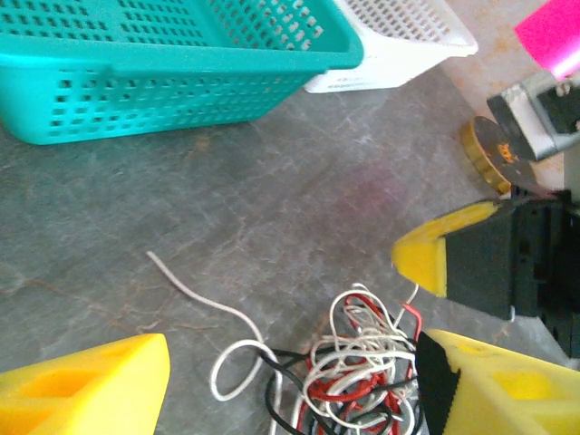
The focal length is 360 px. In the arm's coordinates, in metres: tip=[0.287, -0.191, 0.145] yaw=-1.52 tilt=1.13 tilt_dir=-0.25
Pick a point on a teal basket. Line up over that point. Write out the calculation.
Teal basket: pixel (93, 68)
Spot straight below the gripper: (163, 402)
Error right in the picture ≈ -0.075 m
Error up in the picture ≈ 0.110 m
Picture right, in the arm's axes = (cos(yaw), sin(yaw)) = (cos(-1.52), sin(-1.52)) = (0.051, -0.999)
Picture up, in the arm's axes = (-sin(yaw), cos(yaw)) = (0.999, 0.051)
Move = error right × picture right + error up × picture up = -0.075 × (0.051, -0.999) + 0.110 × (0.999, 0.051) = (0.106, 0.081) m
New position = tip + move = (0.287, -0.191) + (0.106, 0.081) = (0.393, -0.110) m
Length of the move = √(0.106² + 0.081²) = 0.133 m
Already lined up (within 0.02 m)? 0.133 ≥ 0.02, so no
